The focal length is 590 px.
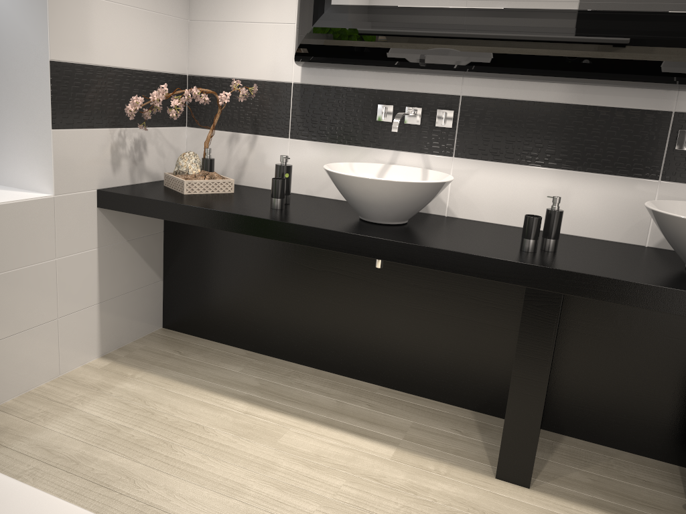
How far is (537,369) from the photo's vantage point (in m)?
2.11

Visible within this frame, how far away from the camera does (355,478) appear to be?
2174 mm

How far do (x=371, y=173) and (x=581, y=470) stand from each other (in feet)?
5.01

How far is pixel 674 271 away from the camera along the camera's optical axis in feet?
6.93

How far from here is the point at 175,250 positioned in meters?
3.24

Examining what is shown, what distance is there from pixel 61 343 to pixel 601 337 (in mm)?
2368

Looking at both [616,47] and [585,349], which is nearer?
[616,47]

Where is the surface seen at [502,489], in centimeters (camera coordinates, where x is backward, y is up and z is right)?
(-218, -93, 59)

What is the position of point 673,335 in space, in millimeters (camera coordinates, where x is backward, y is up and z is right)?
(-2346, -388, 1306)

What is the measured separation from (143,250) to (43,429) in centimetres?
106

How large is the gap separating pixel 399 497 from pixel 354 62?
5.98 ft

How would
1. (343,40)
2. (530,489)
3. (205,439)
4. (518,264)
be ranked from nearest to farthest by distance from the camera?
1. (518,264)
2. (530,489)
3. (205,439)
4. (343,40)

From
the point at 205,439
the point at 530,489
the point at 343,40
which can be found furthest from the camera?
the point at 343,40

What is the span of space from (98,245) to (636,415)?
2.50 metres

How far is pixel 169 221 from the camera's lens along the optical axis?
10.6ft

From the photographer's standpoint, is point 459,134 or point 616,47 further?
point 459,134

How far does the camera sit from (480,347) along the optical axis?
105 inches

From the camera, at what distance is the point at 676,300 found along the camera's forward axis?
1.89 metres

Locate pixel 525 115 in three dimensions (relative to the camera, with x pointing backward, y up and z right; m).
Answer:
(-2.59, 0.53, 0.80)

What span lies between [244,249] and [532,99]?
61.5 inches

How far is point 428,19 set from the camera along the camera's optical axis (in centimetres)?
243

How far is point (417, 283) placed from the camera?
2.72m

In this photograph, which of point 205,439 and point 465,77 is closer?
point 205,439
